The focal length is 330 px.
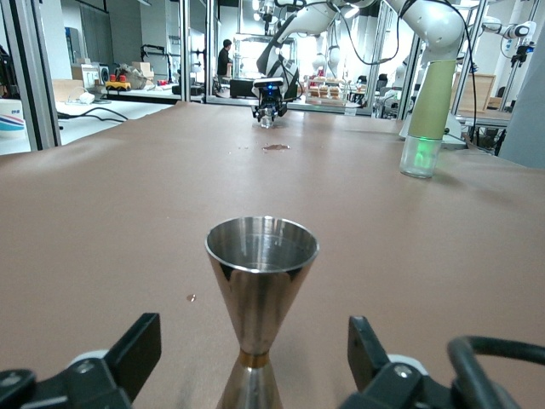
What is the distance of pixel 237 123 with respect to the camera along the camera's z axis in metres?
1.23

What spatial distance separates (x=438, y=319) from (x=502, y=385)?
6.5 centimetres

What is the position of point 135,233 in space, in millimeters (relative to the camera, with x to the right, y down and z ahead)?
(-162, 29, 382)

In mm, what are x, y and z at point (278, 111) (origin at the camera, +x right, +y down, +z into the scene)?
(11, -371, 1260)

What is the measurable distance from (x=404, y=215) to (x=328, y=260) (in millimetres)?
205

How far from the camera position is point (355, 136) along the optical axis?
3.832 feet

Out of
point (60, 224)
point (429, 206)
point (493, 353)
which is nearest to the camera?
point (493, 353)

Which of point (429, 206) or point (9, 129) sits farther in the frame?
point (9, 129)

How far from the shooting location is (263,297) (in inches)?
5.00

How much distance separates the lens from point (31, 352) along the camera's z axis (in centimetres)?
21.8

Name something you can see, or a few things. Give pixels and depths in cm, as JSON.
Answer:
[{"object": "jigger", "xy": [258, 308], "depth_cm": 13.1}]

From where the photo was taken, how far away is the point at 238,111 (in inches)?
63.40

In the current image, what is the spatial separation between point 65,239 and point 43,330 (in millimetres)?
144

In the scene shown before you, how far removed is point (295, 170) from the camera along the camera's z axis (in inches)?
27.00

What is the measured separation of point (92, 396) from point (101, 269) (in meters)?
0.24

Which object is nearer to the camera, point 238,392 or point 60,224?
point 238,392

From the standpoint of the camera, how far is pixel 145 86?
263.0 cm

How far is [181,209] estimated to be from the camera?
0.46 meters
